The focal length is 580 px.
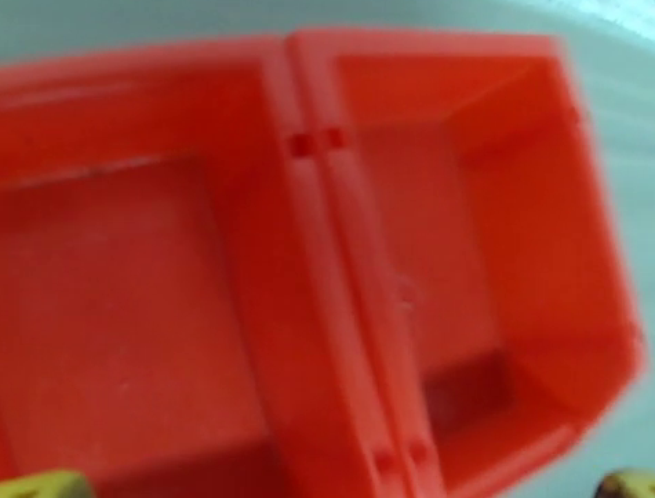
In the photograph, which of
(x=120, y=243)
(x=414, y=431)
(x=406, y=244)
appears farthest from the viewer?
(x=406, y=244)

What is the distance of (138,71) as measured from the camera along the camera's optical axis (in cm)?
14.0

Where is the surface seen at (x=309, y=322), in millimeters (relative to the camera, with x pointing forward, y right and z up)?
(161, -5, -20)

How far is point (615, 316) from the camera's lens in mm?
207

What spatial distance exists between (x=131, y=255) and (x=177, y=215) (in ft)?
0.08

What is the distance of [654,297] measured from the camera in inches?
13.02

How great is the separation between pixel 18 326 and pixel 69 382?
0.03 meters

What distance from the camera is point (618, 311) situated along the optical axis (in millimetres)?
206

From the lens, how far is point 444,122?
0.27 meters

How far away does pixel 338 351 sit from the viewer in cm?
15.2

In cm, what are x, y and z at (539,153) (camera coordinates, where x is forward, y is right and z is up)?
(22.6, 8.8, 3.9)

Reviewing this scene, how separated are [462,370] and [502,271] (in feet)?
0.16

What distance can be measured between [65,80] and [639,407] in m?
0.35

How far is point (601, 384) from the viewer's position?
217mm

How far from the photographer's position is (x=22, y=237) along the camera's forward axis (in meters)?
0.19

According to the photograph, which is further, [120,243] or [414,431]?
[120,243]

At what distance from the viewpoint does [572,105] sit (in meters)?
0.21

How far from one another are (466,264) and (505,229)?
25 millimetres

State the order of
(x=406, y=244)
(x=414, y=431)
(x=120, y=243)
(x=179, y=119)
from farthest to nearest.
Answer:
(x=406, y=244)
(x=120, y=243)
(x=179, y=119)
(x=414, y=431)

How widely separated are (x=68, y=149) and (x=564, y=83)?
18.8cm

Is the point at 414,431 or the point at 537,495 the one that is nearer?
the point at 414,431

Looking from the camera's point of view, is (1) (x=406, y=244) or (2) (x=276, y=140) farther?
(1) (x=406, y=244)

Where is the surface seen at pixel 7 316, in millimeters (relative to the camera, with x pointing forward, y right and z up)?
(181, -114, -25)
